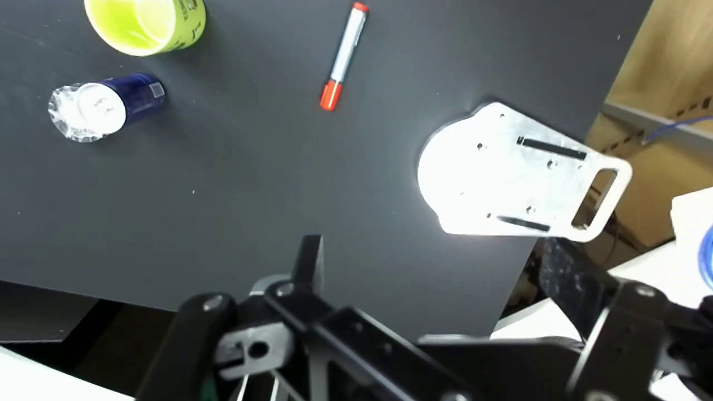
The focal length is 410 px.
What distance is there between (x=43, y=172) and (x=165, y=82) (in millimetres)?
226

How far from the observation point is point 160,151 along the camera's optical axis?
1.822 feet

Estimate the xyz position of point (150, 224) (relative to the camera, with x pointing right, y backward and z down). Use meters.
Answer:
(-0.305, -0.600, 0.033)

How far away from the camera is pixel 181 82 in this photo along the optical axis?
0.518m

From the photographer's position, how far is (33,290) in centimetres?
79.7

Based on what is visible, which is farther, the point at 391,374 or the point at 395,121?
the point at 395,121

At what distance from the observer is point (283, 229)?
605mm

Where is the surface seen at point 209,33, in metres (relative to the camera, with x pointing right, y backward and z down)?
(-0.181, -0.495, -0.205)

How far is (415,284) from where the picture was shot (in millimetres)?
646

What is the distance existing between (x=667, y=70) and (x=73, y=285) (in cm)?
161.4

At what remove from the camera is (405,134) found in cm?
54.7

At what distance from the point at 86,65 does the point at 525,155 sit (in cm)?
57.0

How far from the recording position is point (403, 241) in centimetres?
61.4

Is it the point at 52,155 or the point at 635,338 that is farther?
the point at 52,155

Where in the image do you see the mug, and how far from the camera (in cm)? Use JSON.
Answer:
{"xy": [190, 23], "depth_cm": 44.5}

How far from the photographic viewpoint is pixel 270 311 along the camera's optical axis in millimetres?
110

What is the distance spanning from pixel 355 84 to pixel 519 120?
214 mm

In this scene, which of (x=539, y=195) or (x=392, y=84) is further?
(x=539, y=195)
